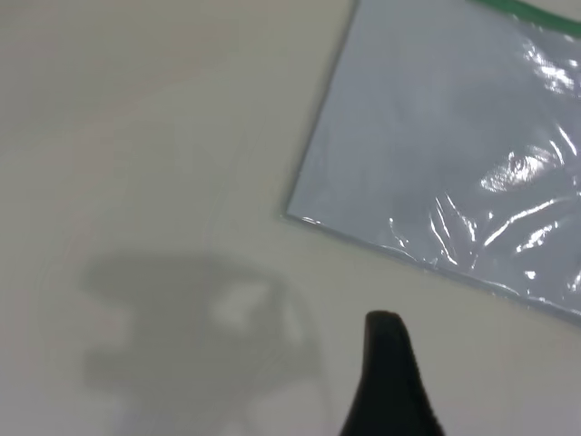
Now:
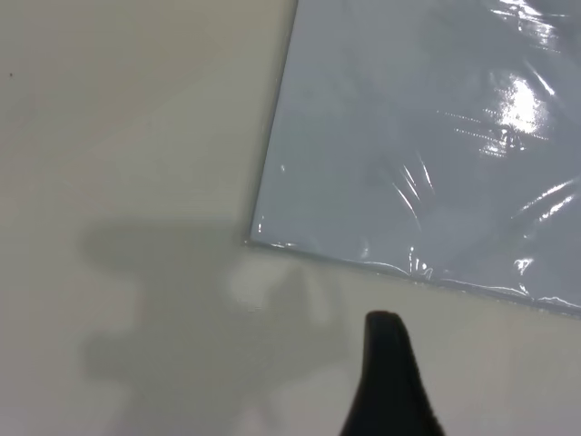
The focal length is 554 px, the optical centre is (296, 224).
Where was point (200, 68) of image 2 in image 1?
[261, 67]
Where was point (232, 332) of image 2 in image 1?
[263, 290]
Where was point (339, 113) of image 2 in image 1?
[374, 118]
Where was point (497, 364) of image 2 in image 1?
[489, 350]
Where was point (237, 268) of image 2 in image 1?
[273, 236]
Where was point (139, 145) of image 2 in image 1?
[204, 124]
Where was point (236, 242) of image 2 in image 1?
[275, 214]
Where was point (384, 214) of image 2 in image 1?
[403, 208]
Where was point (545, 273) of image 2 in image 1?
[539, 277]
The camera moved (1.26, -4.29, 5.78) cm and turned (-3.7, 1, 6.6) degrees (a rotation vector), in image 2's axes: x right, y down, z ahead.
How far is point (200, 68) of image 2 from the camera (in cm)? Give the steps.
Match in image 1: (261, 67)
Lens distortion: small
Corrected for the turn = (261, 67) rotated by (3.7, -1, -6.6) degrees = (230, 33)
Disparity in y = 33 - 68 = -35 px
Pixels from centre = 33 - 224 = -191 px
Depth = (focal length × move down - pixels from centre × move ahead) / disparity = (554 × (-4.29) - (-191) × 5.78) / (-35) = (-2376.66 - (-1103.98)) / (-35) = -1272.68 / (-35) = 36.4 cm
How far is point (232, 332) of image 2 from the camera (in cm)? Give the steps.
Match in image 1: (263, 290)
Lens distortion: small
Corrected for the turn = (263, 290) rotated by (3.7, -1, -6.6) degrees = (259, 258)
Disparity in y = 258 - 332 = -74 px
Pixels from centre = 258 - 224 = 34 px
Depth = (focal length × move down - pixels from centre × move ahead) / disparity = (554 × (-4.29) - 34 × 5.78) / (-74) = (-2376.66 - 196.52) / (-74) = -2573.18 / (-74) = 34.8 cm
